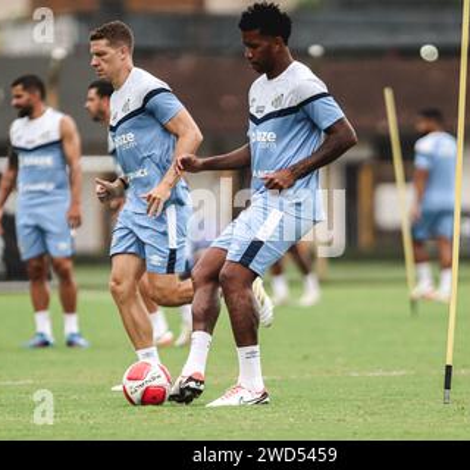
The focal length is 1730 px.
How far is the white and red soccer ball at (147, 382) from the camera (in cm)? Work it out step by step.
Endpoints: (122, 382), (171, 382)
True size ~ 31.2 cm
Size in the image = 171 - 122 = 49 px
Distance = focal length * true size / size in the image = 1730 * 31.2 / 49 = 1101.6 cm
